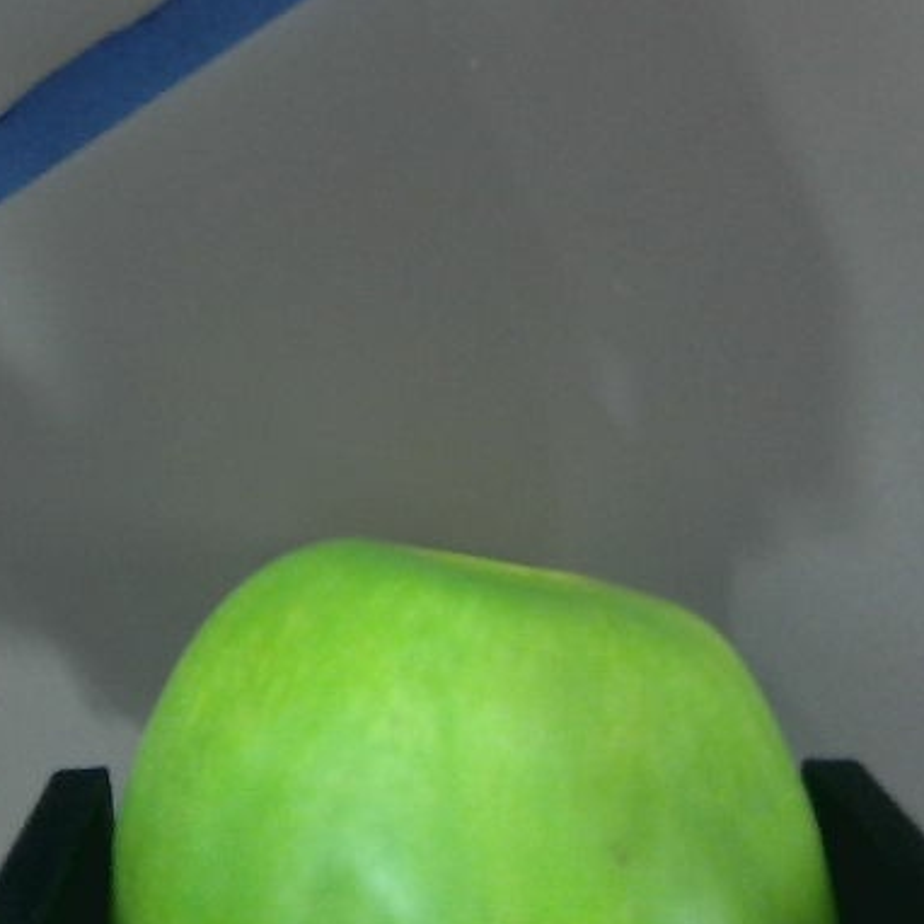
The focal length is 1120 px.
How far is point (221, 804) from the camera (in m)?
0.129
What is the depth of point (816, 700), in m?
0.179
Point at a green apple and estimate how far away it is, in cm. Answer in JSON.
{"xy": [412, 755], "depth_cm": 12.5}
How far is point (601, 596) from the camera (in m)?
0.149
